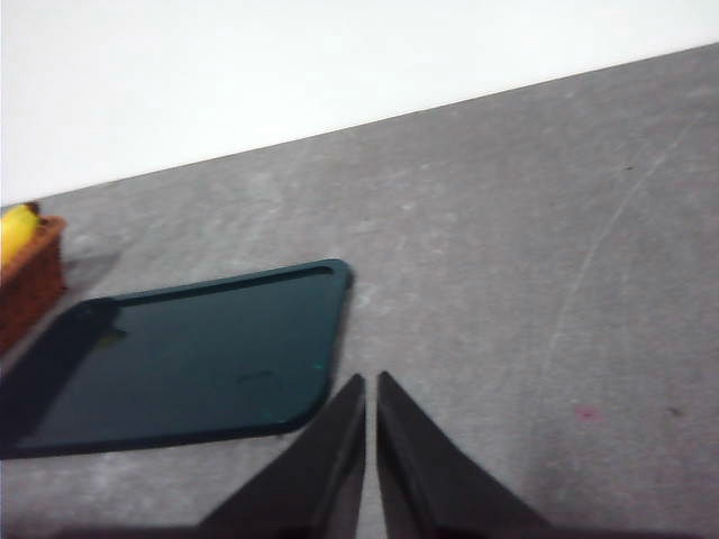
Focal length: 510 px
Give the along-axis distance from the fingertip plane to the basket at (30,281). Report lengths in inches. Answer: 12.4 in
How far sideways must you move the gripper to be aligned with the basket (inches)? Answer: left 11.8 in
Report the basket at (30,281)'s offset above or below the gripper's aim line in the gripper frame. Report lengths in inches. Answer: down 4.0 in
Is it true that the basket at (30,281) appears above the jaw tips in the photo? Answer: yes
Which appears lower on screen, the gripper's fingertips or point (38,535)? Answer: point (38,535)
